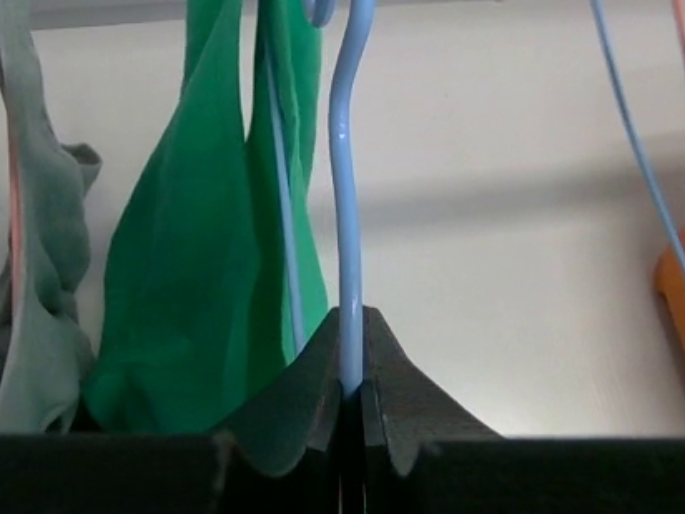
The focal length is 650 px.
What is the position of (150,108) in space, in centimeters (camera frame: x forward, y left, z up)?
(61.8, 18.2, 14.0)

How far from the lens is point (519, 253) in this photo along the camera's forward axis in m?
0.623

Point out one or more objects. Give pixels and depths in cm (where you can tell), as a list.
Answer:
- blue wire [346, 198]
- grey garment [35, 250]: 30.3 cm

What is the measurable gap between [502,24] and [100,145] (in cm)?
44.0

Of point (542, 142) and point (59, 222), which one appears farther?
point (542, 142)

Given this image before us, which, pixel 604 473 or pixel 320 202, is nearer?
pixel 604 473

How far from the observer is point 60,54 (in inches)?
24.55

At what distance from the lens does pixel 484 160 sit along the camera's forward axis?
64.9 centimetres

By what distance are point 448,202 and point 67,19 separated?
0.412 metres

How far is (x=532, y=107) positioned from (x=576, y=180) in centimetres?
9.0

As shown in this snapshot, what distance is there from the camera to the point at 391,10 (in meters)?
0.691

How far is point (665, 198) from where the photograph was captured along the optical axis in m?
0.668

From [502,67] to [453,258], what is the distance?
0.228 m

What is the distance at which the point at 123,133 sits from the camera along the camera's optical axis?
1.991ft

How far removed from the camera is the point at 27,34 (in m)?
0.281

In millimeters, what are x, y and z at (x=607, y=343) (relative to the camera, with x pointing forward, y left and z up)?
(607, -250, -81)

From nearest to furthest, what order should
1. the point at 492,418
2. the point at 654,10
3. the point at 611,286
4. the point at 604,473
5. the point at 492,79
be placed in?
the point at 604,473
the point at 492,418
the point at 611,286
the point at 492,79
the point at 654,10

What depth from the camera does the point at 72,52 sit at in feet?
2.053
